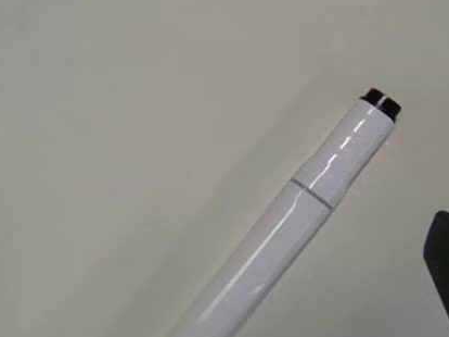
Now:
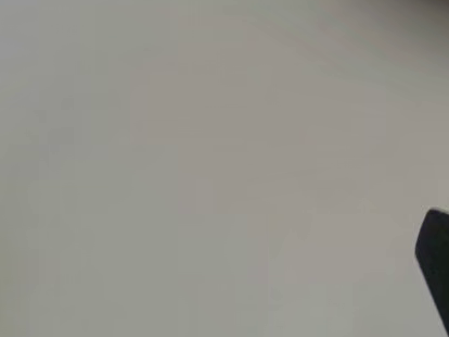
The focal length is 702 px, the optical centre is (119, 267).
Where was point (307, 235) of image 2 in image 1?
[420, 196]
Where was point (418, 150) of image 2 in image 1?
out of view
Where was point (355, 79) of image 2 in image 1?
out of view
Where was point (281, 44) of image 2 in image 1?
out of view
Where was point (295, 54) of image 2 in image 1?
out of view
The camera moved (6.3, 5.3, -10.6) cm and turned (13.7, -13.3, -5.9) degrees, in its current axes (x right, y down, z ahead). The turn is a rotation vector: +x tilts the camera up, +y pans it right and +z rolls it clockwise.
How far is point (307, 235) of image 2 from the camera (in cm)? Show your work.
In image 1: (420, 196)
Lens distortion: small
Corrected for the turn = (420, 196) rotated by (-13.7, 13.3, 5.9) degrees = (641, 413)
Shift in x = 641 - 307 = 334 px
Pixels from centre = 641 - 119 = 522 px
Depth = (focal length × move right - pixels from centre × move ahead) / shift = (702 × 6.3 - 522 × (-10.6)) / 334 = (4422.6 - (-5533.2)) / 334 = 9955.8 / 334 = 29.8 cm
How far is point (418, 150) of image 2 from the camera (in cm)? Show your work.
In image 1: out of view, so can't triangulate
Estimated depth ≈ 28.6 cm
